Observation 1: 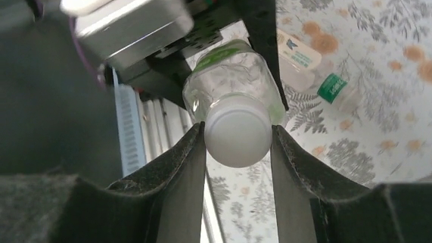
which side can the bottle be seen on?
Right
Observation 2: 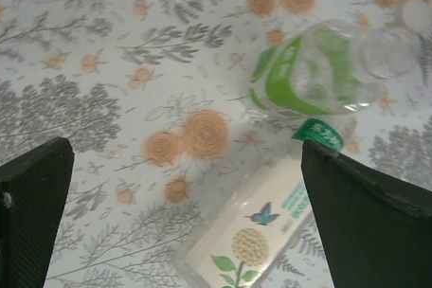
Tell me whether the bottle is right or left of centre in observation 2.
Right
